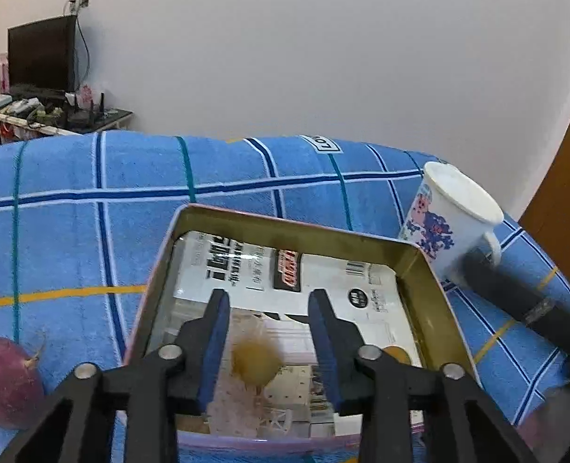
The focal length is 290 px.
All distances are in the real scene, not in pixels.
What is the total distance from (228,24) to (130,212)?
1.12 m

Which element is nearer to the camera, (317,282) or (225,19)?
(317,282)

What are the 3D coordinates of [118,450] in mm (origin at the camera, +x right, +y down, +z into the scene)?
(-83, 115, 98)

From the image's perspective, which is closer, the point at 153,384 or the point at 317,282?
the point at 153,384

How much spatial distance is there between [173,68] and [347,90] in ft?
2.55

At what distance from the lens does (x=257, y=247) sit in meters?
0.23

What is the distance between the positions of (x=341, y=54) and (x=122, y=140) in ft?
3.35

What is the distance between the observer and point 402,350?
197mm

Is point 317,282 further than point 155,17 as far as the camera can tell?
No

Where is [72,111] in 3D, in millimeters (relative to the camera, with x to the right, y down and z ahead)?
(-1024, -581, 1027)

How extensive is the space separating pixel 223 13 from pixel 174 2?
0.826 feet

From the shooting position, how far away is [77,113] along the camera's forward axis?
1.03m

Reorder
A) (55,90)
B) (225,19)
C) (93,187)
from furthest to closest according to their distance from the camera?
1. (55,90)
2. (225,19)
3. (93,187)

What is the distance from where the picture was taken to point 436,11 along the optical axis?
74.3 centimetres

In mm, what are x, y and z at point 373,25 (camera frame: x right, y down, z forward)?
(351, -774, 849)

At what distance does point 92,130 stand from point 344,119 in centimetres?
109.9

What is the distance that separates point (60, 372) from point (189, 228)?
14.1 cm

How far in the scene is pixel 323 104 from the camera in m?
1.08

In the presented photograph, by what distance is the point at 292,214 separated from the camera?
0.874ft

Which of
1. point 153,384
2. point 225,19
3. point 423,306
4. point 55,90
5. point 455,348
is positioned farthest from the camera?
point 55,90

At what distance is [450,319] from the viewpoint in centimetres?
17.5

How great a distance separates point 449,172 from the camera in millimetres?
272

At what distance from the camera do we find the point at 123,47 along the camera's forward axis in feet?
3.41
